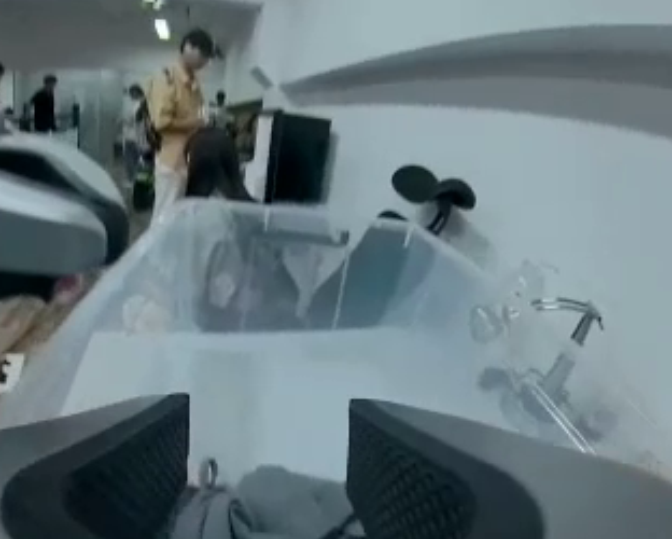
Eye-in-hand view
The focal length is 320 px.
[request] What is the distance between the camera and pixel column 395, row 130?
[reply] Roughly 1.37 m.
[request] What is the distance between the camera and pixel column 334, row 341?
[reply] Roughly 0.67 m.
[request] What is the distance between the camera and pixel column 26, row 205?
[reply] Roughly 0.08 m.
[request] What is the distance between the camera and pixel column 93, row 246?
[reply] Roughly 0.09 m.
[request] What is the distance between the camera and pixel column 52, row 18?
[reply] Roughly 2.74 m.
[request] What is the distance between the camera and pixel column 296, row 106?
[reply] Roughly 2.57 m.
